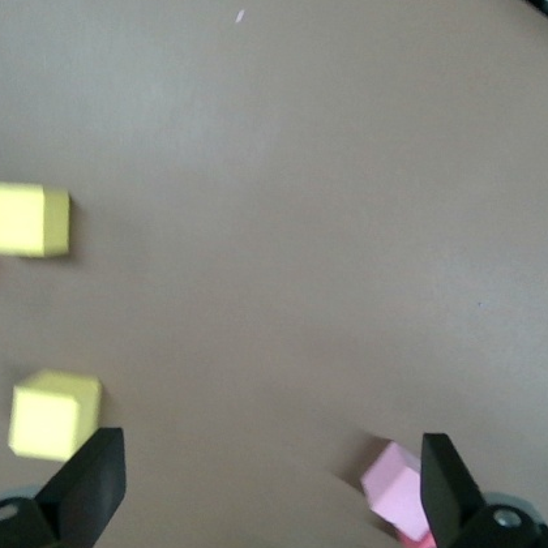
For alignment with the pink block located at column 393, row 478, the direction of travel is right.
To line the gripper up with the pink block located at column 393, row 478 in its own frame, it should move 4 inches right and 7 inches down.
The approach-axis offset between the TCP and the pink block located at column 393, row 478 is 13 inches.
